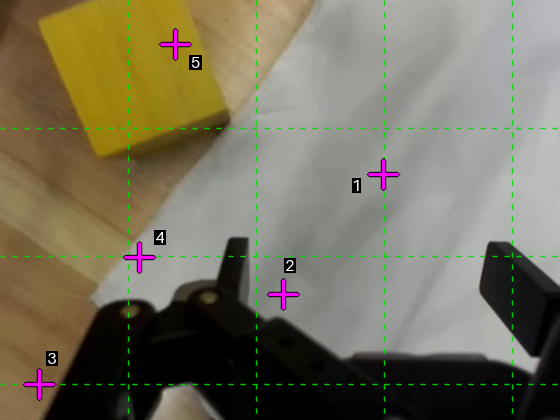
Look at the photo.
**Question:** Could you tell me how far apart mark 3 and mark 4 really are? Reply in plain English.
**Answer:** It's about 8.1 cm.

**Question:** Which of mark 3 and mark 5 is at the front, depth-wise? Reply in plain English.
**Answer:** The nearer one is mark 5.

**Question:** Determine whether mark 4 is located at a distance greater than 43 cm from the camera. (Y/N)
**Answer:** N

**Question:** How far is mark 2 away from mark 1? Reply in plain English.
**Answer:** Straight line: 7.6 cm.

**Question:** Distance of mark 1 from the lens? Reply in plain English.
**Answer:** Around 20.8 cm.

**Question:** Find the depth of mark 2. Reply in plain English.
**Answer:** Looks like 20.9 cm.

